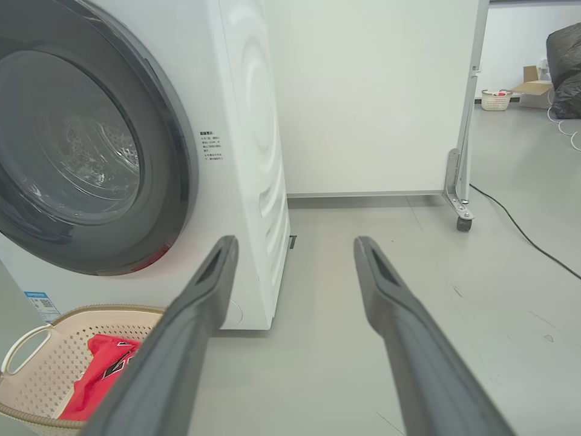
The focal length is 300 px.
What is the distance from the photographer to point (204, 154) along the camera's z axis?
48.3cm

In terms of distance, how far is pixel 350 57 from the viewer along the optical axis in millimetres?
972

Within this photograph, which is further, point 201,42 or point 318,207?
point 318,207

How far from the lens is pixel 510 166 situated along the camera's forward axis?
146.3cm

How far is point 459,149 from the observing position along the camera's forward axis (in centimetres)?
105.6

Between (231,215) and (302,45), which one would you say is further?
(302,45)

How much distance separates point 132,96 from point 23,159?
0.271 metres

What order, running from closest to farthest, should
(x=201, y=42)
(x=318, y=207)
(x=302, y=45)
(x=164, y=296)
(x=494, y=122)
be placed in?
(x=201, y=42) < (x=164, y=296) < (x=302, y=45) < (x=318, y=207) < (x=494, y=122)

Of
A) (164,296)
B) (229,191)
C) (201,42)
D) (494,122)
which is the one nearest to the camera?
(201,42)

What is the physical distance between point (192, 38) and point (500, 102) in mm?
3285

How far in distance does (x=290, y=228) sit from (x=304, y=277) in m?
0.301

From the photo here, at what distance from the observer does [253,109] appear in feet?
2.015

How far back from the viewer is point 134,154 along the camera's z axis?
495 mm

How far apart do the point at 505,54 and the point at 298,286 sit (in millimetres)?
3231

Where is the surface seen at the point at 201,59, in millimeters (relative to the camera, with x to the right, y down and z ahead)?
(-124, -220, 423)

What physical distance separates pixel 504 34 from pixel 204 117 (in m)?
3.381

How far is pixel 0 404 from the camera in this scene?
0.410m

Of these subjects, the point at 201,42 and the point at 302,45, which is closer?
the point at 201,42

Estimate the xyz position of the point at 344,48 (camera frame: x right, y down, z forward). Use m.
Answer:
(0.165, -0.528, 0.962)

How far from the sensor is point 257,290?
0.613m

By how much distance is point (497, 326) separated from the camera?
65.0 centimetres

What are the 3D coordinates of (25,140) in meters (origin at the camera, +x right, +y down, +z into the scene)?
(-0.450, -0.132, 0.490)

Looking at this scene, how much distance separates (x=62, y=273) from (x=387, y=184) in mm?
1051
